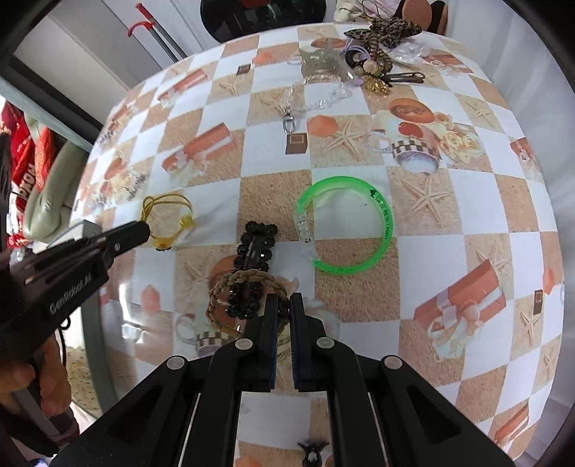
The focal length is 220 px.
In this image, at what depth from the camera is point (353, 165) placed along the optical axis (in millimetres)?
176

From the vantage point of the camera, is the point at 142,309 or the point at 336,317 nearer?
the point at 336,317

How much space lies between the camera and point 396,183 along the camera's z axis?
0.539 ft

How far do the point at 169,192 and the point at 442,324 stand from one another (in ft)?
0.956

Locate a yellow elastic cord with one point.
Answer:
(167,219)

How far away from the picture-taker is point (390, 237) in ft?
0.473

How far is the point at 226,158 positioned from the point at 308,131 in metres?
0.086

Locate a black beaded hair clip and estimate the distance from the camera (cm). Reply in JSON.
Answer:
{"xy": [253, 251], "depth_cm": 17.0}

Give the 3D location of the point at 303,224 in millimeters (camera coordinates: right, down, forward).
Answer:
(17, -17, 173)

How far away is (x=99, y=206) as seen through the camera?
0.851ft

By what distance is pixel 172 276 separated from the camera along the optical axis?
19.5cm

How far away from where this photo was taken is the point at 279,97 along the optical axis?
21.2 centimetres

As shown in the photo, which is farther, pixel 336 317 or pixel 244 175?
pixel 244 175

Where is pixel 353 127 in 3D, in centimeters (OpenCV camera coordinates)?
(6.9, -11.3, 18.3)

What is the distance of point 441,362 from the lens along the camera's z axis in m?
0.125

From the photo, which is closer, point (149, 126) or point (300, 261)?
point (300, 261)

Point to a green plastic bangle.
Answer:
(381, 215)

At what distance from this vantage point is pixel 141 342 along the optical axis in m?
0.190

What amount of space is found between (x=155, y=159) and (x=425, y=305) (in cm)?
33.3

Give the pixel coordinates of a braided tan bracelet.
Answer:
[242,277]

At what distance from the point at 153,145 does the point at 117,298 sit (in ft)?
0.684
